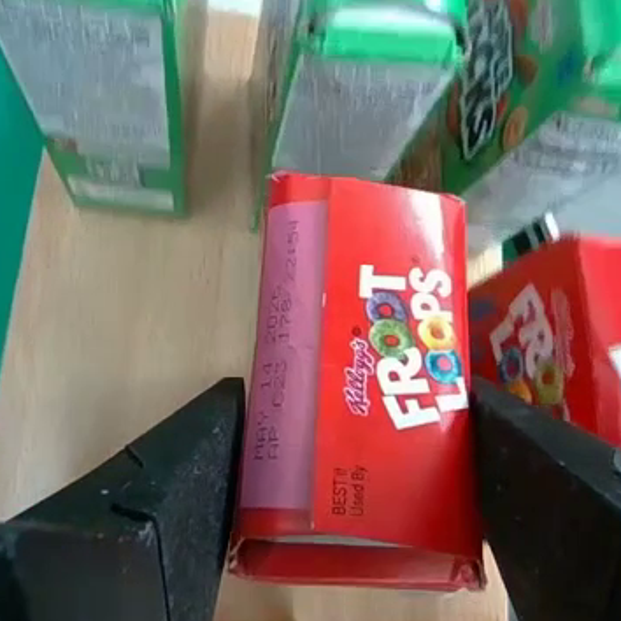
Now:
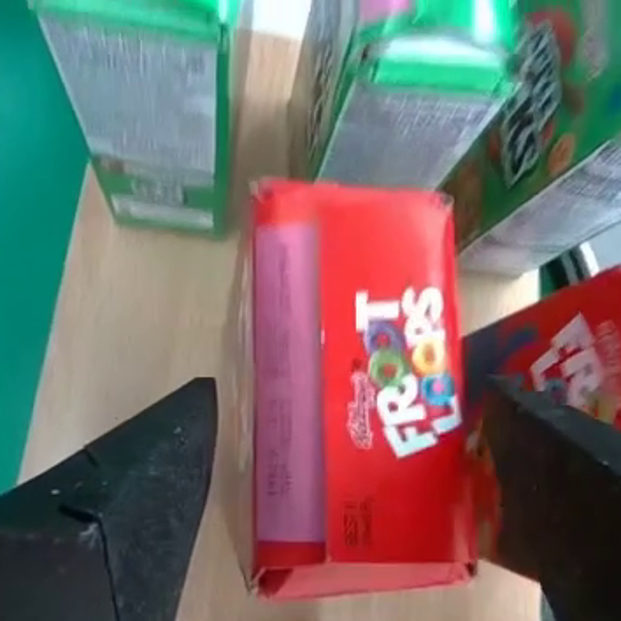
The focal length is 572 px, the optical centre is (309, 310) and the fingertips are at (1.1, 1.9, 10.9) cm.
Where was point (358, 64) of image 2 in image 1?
[306, 34]
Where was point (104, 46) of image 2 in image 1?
[43, 16]
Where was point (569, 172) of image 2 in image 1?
[523, 144]
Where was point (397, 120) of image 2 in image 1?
[348, 92]
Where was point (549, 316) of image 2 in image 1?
[505, 286]
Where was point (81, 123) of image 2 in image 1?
[29, 102]
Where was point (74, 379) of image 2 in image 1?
[36, 365]
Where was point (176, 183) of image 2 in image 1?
[131, 162]
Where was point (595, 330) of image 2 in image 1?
[546, 299]
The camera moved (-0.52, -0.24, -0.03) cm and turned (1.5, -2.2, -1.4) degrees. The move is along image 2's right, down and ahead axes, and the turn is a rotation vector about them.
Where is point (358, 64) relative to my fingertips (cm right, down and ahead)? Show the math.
Same point in image 1: (306, 34)
Lens distortion: small
With the camera's turn undone = (306, 34) rotated by (-1.5, 2.2, 1.4) degrees = (334, 52)
Disparity in x = 334 - 358 = -24 px
Pixels from centre = 334 - 309 = 25 px
Depth = (focal length * move right - pixels from centre * move ahead) / disparity = (572 * (-0.52) - 25 * (-0.03)) / (-24) = (-297.44 - (-0.75)) / (-24) = -296.69 / (-24) = 12.4 cm
Right of the camera = (x - centre x) * depth / focal length = (358 - 309) * 12.4 / 572 = 1.1 cm
Down from the camera = (y - centre y) * depth / focal length = (64 - 310) * 12.4 / 572 = -5.3 cm
From the fingertips = (right, down, depth) - fingertips = (1.1, -5.3, 12.4) - (1.1, 1.9, 10.9) = (0.0, -7.2, 1.5) cm
Between the fingers? no
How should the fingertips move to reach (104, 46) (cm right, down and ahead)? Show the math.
Same point in image 1: (43, 16)
Lens distortion: small
With the camera's turn undone = (43, 16) rotated by (-1.5, 2.2, 1.4) degrees = (79, 33)
Disparity in x = 79 - 104 = -25 px
Pixels from centre = 79 - 309 = -230 px
Depth = (focal length * move right - pixels from centre * move ahead) / disparity = (572 * (-0.52) - (-230) * (-0.03)) / (-25) = (-297.44 - 6.9) / (-25) = -304.34 / (-25) = 12.2 cm
Right of the camera = (x - centre x) * depth / focal length = (104 - 309) * 12.2 / 572 = -4.4 cm
Down from the camera = (y - centre y) * depth / focal length = (46 - 310) * 12.2 / 572 = -5.6 cm
From the fingertips = (right, down, depth) - fingertips = (-4.4, -5.6, 12.2) - (1.1, 1.9, 10.9) = (-5.5, -7.5, 1.3) cm
Between the fingers? no
